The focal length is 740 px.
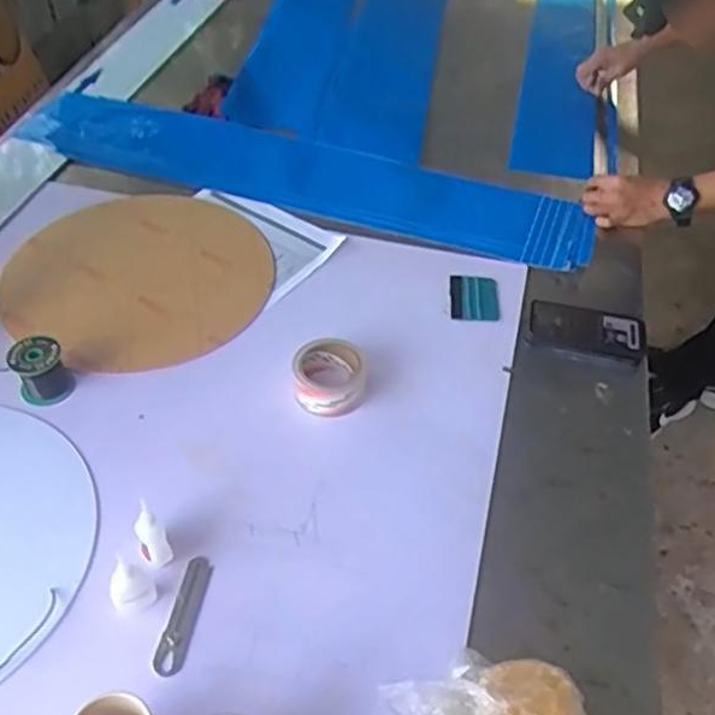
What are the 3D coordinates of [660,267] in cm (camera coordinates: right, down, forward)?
(86.2, -25.5, 215.9)

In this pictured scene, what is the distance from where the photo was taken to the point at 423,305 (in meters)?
1.128

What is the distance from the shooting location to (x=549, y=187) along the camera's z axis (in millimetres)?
1349

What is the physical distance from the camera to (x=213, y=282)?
1.116 meters

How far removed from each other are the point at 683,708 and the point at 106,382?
128.3 centimetres

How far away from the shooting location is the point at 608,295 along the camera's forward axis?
3.722 feet

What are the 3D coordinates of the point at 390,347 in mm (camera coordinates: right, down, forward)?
(48, -15, 1090)

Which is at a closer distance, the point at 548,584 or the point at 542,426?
the point at 548,584

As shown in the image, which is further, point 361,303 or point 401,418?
point 361,303

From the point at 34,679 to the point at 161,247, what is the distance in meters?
0.625

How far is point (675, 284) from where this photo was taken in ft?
7.122

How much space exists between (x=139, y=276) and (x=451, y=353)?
0.472 m

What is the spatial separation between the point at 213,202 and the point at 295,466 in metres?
0.522

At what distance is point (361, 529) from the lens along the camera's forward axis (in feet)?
2.909

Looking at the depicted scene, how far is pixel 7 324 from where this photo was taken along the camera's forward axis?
1.056m

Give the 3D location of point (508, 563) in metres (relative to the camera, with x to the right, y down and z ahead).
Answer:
(0.170, 0.233, 0.837)

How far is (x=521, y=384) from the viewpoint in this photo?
40.52 inches

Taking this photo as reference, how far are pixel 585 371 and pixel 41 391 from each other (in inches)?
29.39

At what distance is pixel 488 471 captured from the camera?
0.936m

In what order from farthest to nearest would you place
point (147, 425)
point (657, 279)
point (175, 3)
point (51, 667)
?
1. point (657, 279)
2. point (175, 3)
3. point (147, 425)
4. point (51, 667)

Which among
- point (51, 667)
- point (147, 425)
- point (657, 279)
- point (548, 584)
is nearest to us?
point (51, 667)

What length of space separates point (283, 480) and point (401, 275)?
41.1cm

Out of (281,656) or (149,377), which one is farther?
(149,377)
